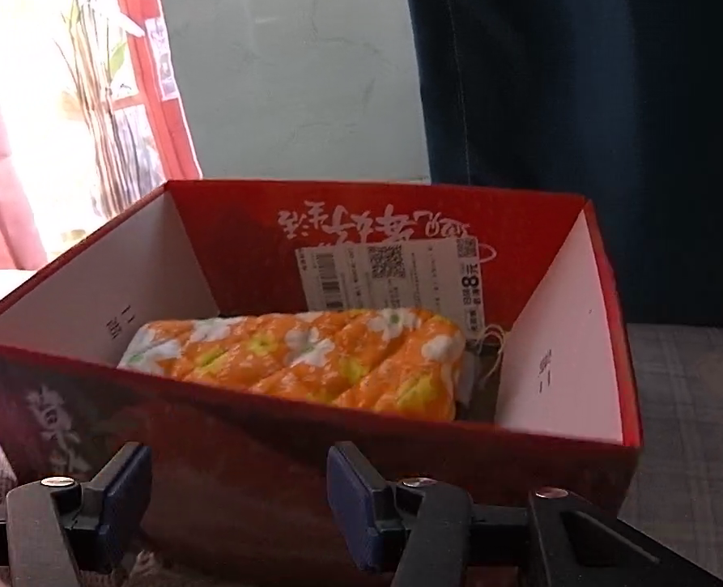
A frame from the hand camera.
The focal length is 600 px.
Question: Tell me how far into the scene point (223, 168) sits, measured from the camera.
1: 2088 mm
2: 4737 mm
3: 3145 mm
Answer: 1

Question: Work out whether point (497, 225) or point (301, 4) is the more distant one.
1: point (301, 4)
2: point (497, 225)
Answer: 1

Question: am i right that point (709, 7) is further from camera than point (586, 418)
1: No
2: Yes
Answer: 2

Question: Find the distance between point (672, 294) and the camera.
1: 799 mm
2: 461 mm
Answer: 2

